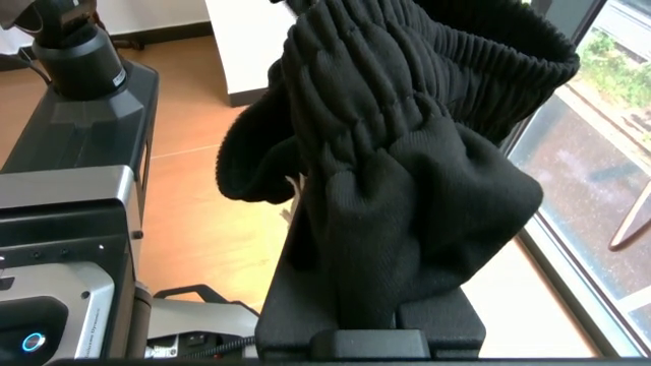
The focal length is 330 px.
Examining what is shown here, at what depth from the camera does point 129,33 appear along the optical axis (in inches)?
70.03

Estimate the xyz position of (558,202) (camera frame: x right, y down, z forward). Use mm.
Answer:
(798, 65, 1120)

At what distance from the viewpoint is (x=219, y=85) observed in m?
1.651

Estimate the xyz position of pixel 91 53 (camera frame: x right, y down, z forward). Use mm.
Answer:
(-277, -154, 384)

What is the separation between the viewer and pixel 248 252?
1.134 meters

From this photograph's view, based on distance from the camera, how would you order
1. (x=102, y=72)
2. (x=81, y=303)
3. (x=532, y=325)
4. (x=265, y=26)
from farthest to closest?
(x=265, y=26), (x=532, y=325), (x=102, y=72), (x=81, y=303)

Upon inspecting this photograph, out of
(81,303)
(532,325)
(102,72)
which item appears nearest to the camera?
(81,303)

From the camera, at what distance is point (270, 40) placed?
146.8cm

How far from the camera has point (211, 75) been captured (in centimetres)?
170.1

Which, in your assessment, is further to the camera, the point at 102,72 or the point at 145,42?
the point at 145,42

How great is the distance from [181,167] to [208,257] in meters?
0.439

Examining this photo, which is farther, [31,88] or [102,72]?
[31,88]

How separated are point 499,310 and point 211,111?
1.414 meters

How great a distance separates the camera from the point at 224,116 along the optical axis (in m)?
1.521

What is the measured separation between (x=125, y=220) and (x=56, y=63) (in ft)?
0.664

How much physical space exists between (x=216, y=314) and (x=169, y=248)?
0.432m

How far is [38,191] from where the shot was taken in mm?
339

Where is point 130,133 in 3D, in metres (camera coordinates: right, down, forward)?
(-0.242, -0.062, 0.406)

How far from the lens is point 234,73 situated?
152.2 cm

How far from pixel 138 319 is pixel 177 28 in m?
1.872

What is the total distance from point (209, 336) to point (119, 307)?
55.1cm

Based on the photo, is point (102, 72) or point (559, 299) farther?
point (559, 299)

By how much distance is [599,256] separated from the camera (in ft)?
3.365
